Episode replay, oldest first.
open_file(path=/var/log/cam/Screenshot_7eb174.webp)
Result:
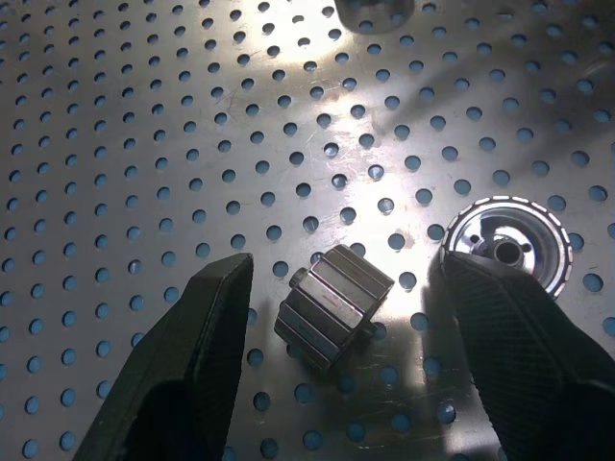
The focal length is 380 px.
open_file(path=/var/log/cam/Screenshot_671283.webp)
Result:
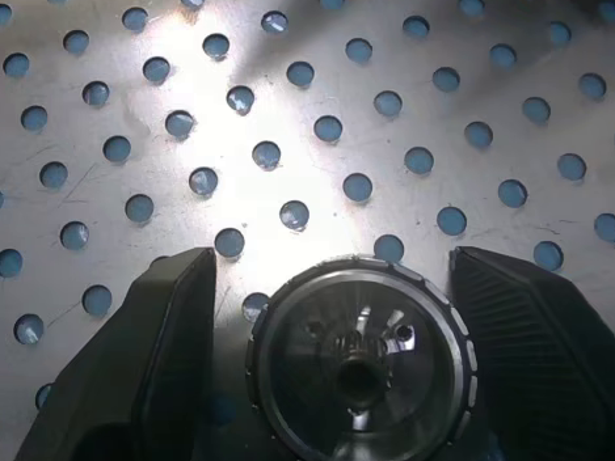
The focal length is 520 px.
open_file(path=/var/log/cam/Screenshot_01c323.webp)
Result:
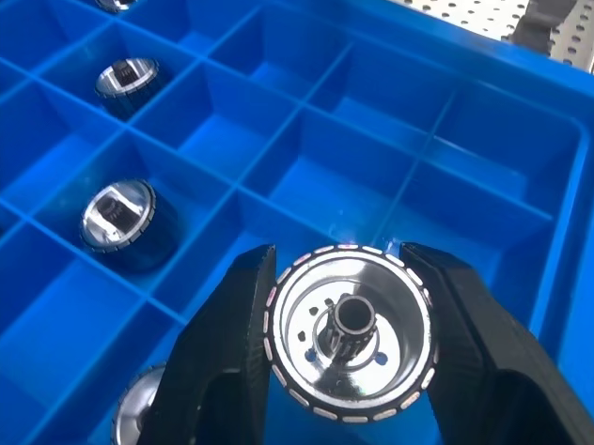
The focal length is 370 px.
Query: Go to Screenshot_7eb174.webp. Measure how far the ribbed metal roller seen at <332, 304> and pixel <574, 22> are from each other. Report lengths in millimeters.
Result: 162 mm.
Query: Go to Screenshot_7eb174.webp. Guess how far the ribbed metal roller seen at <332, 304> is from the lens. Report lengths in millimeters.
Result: 110 mm.
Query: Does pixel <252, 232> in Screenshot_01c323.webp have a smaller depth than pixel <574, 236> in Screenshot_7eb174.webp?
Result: No.
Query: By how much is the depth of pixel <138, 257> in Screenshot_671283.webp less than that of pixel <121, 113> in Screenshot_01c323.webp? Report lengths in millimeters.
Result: 80 mm.
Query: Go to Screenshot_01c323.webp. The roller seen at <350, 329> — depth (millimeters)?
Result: 81 mm.
